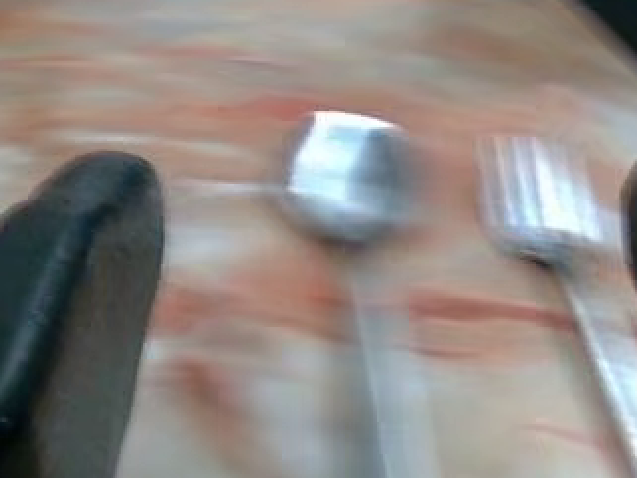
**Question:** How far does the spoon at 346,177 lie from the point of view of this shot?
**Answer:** 24.1 centimeters

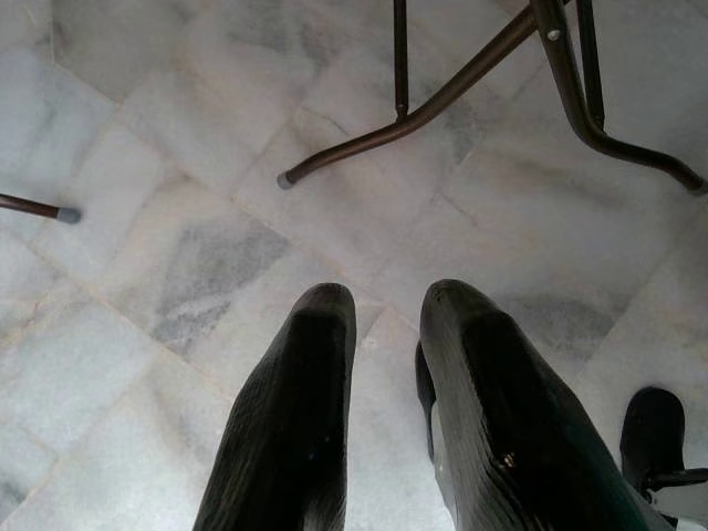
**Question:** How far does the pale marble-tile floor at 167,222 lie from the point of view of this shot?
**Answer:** 76.5 centimeters

